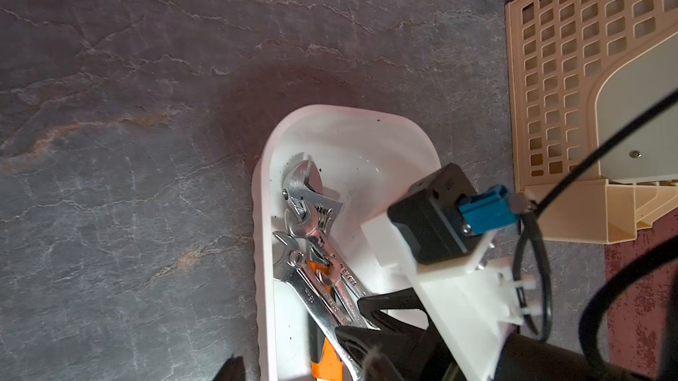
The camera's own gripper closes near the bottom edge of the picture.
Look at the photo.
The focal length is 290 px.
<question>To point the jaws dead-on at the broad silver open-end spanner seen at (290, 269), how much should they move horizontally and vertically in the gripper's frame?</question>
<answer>1.2cm to the left and 5.9cm down</answer>
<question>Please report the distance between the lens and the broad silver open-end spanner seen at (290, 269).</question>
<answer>23.3cm</answer>
